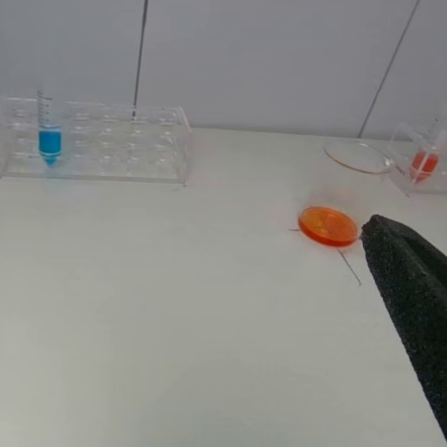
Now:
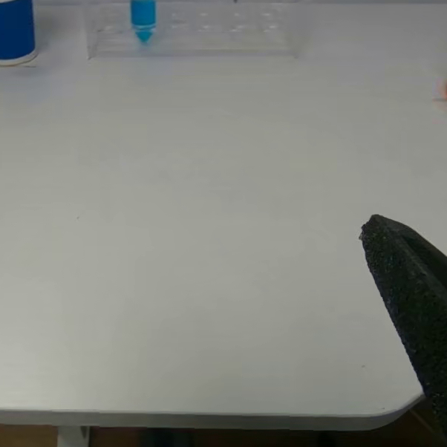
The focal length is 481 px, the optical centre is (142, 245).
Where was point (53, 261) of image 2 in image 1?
out of view
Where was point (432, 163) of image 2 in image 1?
[283, 292]
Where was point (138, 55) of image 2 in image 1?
[45, 177]
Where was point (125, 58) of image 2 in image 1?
[33, 179]
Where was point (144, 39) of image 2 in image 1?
[50, 164]
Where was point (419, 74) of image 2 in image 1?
[278, 205]
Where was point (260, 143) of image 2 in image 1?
[148, 272]
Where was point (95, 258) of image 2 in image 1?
[1, 392]
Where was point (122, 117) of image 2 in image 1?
[28, 243]
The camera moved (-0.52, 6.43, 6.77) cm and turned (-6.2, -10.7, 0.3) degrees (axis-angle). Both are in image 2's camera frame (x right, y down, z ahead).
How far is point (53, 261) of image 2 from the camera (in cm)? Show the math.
In image 1: out of view, so can't triangulate
Depth ~ 33.1 cm
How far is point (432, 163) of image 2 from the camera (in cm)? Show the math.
In image 1: (283, 292)
Lens distortion: small
Without the rotation = (283, 292) rotated by (6.2, 10.7, -0.3) degrees = (387, 240)
Shift in y = 240 - 163 = 77 px
Pixels from centre = 240 - 245 = -5 px
Depth = (focal length * move down - pixels from centre * move ahead) / shift = (481 * 6.43 - (-5) * 6.77) / 77 = (3092.83 - (-33.85)) / 77 = 3126.68 / 77 = 40.6 cm
